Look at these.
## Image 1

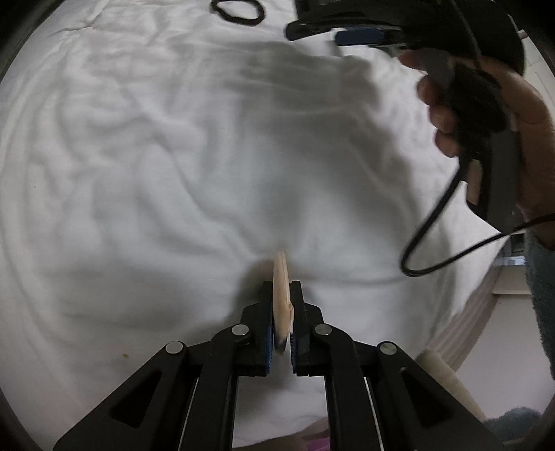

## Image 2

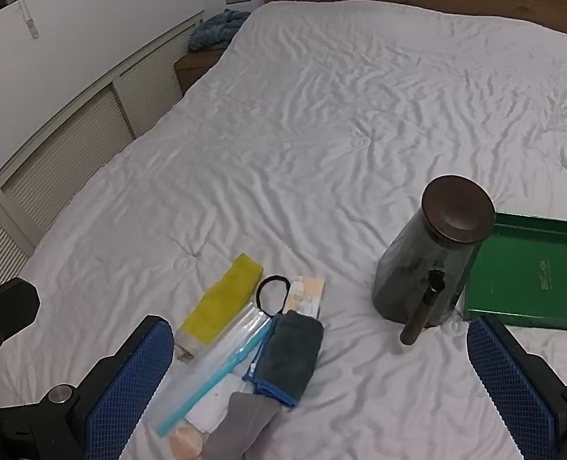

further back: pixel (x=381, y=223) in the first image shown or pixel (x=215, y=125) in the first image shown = pixel (x=381, y=223) in the first image shown
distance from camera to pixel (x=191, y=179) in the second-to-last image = 10.2 centimeters
